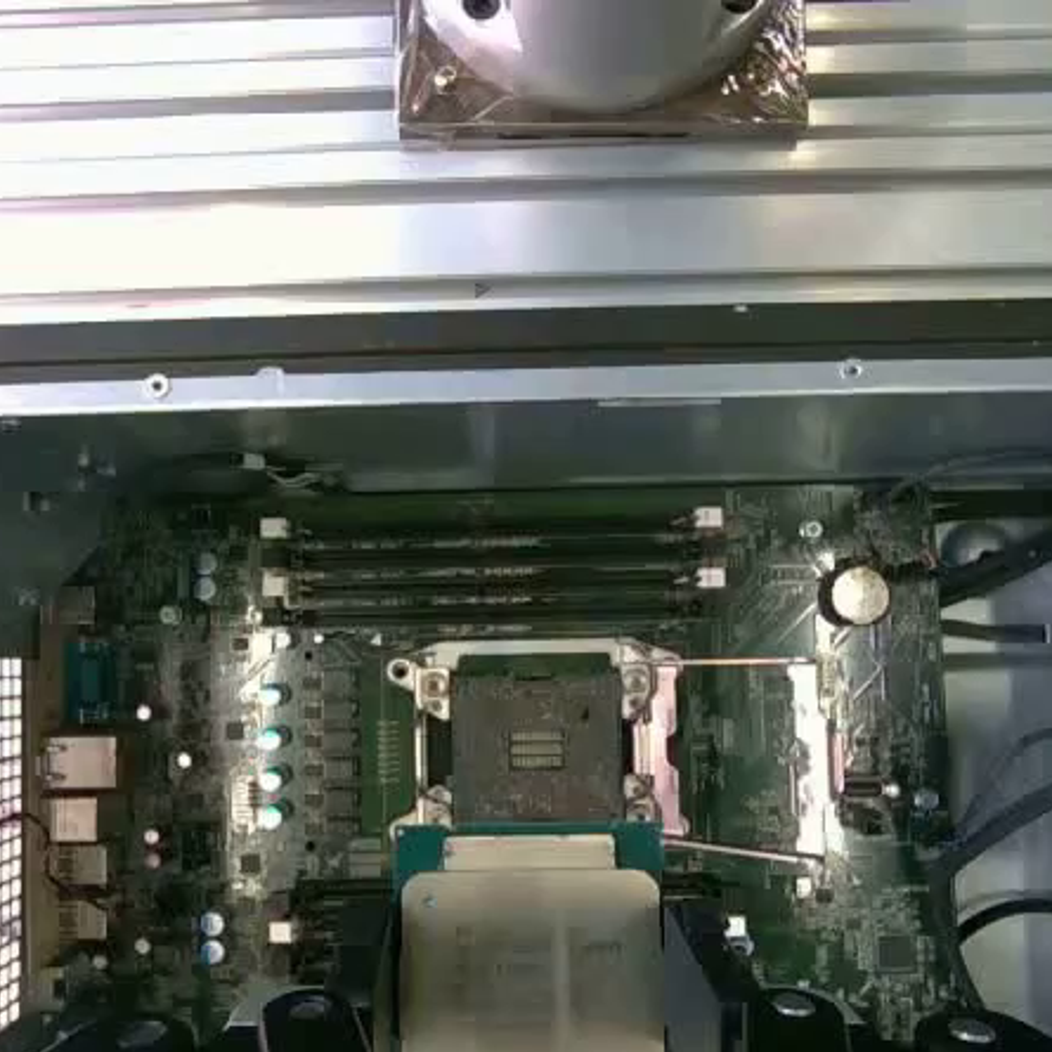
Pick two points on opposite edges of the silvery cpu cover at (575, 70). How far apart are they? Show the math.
Physical size ≈ 15.6 cm
Endpoints: (400, 70), (804, 70)
Size in the image = 804 − 400 = 404 px
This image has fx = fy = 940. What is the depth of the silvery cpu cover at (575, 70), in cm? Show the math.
Depth = focal length × physical size ÷ size in the image = 940 × 15.6 ÷ 404 = 36.3 cm
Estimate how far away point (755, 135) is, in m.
0.367
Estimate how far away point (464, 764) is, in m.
0.323
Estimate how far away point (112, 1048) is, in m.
0.104
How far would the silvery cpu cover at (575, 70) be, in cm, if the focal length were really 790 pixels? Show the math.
Depth = focal length × physical size ÷ size in the image = 790 × 15.6 ÷ 404 = 30.5 cm
